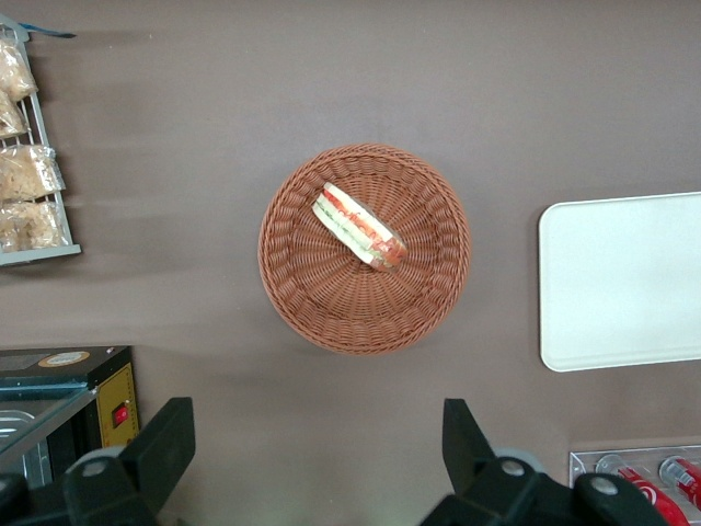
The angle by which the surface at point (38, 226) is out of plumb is 78°.
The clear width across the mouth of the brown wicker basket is 10.8 in.
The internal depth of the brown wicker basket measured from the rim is 1.9 in.
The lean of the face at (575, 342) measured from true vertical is 90°.
